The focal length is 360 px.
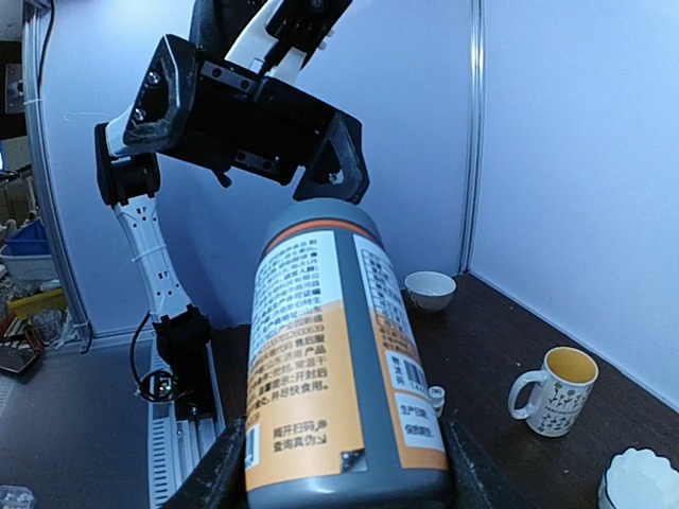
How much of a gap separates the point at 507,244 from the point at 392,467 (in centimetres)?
90.5

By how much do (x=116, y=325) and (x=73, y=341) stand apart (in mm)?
112

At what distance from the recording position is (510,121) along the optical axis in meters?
0.788

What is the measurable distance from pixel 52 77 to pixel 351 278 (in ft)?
2.466

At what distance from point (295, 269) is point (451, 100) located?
0.882 m

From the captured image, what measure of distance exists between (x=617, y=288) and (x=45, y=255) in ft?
4.293

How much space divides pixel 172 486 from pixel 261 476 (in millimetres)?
467

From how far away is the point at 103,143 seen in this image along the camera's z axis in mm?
422

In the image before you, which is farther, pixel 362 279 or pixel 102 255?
pixel 102 255

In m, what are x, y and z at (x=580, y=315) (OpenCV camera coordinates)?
(0.524, 0.141, 0.673)

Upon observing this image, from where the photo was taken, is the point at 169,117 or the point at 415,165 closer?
the point at 169,117

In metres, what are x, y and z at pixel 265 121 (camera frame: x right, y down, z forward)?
(-0.051, -0.084, 0.217)

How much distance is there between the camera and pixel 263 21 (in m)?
0.183

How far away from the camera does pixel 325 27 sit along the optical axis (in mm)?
190

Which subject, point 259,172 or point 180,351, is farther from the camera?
point 180,351

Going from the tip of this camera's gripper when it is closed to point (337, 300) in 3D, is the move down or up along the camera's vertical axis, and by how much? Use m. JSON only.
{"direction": "up", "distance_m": 0.042}

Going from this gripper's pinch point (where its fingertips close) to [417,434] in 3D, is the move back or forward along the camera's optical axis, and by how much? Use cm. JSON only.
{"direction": "back", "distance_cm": 2.2}

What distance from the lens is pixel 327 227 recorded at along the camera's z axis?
0.119m

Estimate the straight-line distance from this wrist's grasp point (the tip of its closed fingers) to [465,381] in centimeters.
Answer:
56.4

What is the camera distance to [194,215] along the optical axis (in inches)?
27.12

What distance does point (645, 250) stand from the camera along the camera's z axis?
1.685ft

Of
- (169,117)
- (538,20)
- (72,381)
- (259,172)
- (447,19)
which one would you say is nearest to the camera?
(169,117)

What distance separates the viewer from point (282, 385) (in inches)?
3.06

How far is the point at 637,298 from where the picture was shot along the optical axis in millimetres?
537

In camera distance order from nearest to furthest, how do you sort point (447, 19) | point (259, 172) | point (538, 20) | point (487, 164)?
1. point (259, 172)
2. point (538, 20)
3. point (447, 19)
4. point (487, 164)

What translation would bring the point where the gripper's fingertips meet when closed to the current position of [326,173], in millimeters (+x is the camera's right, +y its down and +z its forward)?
(-13, -104, 133)

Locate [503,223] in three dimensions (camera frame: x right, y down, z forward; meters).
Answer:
(0.413, -0.075, 0.874)
